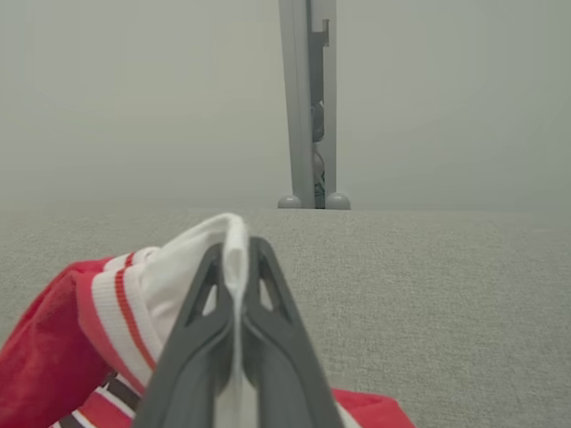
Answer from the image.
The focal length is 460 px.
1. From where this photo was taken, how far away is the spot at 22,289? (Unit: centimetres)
33.7 cm
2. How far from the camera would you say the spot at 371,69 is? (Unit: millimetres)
647 mm
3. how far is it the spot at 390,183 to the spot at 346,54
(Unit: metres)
0.206 m
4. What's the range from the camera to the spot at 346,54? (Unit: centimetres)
64.3 cm
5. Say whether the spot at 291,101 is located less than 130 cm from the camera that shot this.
Yes
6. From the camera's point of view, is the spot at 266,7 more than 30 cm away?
Yes
